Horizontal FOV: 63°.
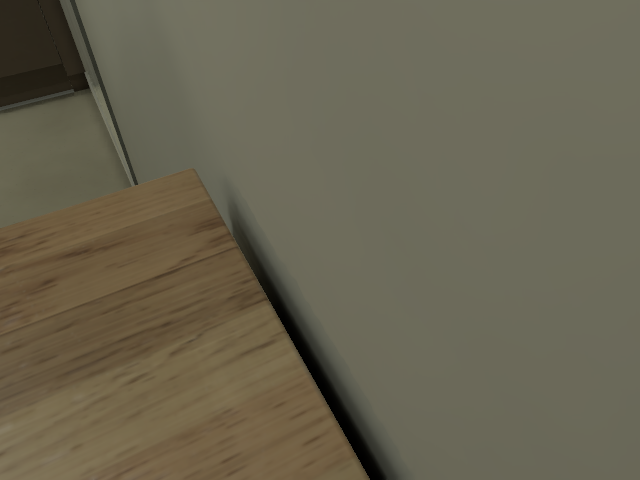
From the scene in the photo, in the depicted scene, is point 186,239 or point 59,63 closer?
point 186,239

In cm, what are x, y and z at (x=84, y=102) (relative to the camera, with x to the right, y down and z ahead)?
(-88.5, -51.6, 196.6)

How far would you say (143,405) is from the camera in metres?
0.22

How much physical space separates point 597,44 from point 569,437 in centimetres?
7.7

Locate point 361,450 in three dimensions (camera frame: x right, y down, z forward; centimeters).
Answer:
(2.1, 10.6, 26.4)

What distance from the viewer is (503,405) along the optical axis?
12.5 centimetres

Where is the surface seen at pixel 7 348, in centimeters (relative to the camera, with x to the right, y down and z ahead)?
(-14.4, 5.0, 24.2)

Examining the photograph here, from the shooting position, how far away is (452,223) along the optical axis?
0.12m

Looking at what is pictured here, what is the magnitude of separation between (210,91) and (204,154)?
0.09 metres

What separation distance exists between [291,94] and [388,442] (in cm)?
14.5

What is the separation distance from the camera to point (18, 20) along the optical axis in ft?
5.61

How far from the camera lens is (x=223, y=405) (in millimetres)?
224

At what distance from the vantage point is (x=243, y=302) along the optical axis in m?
0.26

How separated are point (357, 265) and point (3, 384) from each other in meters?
0.17

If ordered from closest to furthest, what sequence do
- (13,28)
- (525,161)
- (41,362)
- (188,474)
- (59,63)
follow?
(525,161) → (188,474) → (41,362) → (13,28) → (59,63)

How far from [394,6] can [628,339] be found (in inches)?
3.02

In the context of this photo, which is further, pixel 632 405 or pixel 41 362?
pixel 41 362

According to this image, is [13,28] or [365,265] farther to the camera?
[13,28]

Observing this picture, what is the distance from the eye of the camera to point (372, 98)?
130 mm

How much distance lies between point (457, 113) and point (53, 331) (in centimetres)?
22.2

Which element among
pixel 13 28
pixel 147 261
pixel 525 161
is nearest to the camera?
pixel 525 161

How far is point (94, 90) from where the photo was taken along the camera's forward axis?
176.5cm

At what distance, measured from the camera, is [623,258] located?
0.259 feet
